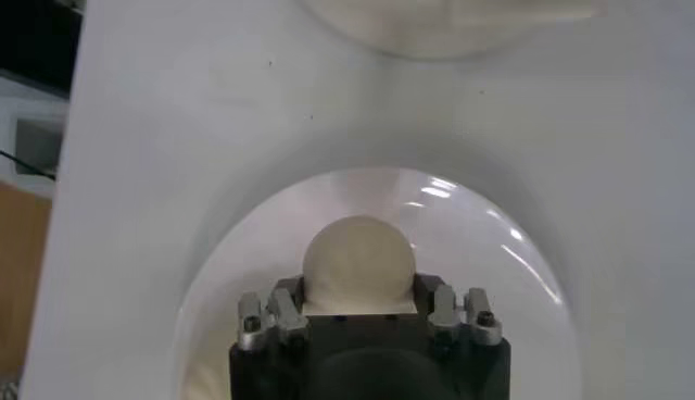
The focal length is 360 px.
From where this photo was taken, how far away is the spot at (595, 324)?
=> ~30.8cm
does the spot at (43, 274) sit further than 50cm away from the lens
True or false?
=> False
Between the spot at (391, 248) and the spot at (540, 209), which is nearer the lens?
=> The spot at (391, 248)
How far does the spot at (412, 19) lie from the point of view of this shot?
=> ~31.4cm
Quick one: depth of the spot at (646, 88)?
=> ~32.9cm
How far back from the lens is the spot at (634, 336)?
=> ~30.8cm
